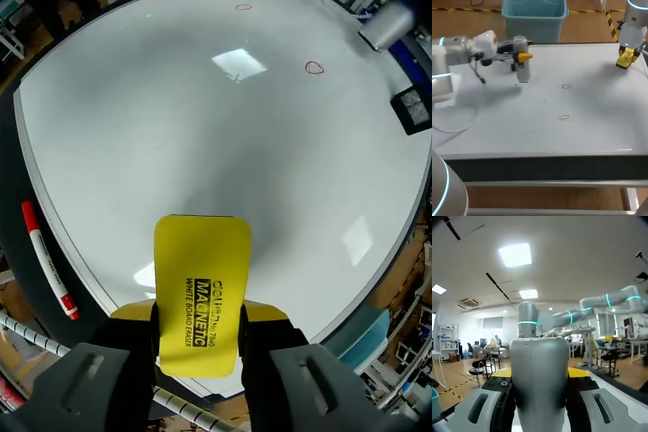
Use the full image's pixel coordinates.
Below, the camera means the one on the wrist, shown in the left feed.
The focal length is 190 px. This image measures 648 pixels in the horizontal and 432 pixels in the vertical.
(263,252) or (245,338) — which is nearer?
(245,338)

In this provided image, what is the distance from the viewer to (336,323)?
170mm

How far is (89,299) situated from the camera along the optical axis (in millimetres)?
147

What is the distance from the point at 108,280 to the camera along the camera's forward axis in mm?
145

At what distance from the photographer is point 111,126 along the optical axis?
143 millimetres

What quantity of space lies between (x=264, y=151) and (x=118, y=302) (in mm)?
191

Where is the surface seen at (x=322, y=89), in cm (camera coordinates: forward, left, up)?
(16.4, -13.2, 15.1)

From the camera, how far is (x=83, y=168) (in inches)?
5.56

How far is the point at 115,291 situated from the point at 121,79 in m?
0.214

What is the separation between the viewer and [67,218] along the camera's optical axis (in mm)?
140

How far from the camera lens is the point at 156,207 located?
0.487 ft

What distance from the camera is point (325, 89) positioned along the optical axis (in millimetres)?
164

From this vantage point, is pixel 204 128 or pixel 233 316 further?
pixel 204 128

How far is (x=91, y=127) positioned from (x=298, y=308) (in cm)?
27.3

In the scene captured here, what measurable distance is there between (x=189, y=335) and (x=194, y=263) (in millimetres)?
40

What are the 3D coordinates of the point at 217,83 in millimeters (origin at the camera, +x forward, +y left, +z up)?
(152, -4, 128)
